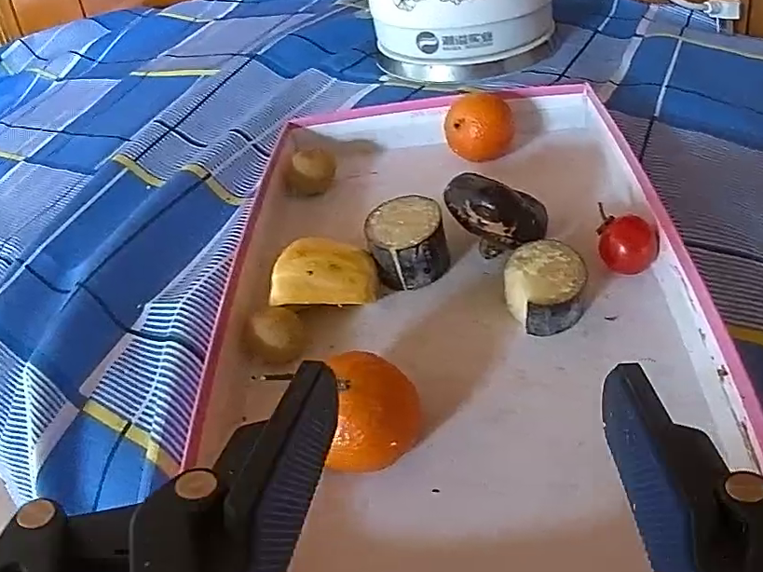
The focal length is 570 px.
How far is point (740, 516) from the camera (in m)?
0.067
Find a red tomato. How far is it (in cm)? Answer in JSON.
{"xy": [628, 242], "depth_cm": 23.7}
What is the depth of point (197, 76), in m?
0.491
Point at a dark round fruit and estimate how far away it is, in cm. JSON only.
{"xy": [495, 209], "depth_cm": 23.7}
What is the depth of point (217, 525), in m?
0.068
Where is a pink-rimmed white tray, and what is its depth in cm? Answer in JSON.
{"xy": [519, 536], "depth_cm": 16.3}
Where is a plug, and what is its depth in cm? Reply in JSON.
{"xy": [722, 7], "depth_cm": 46.1}
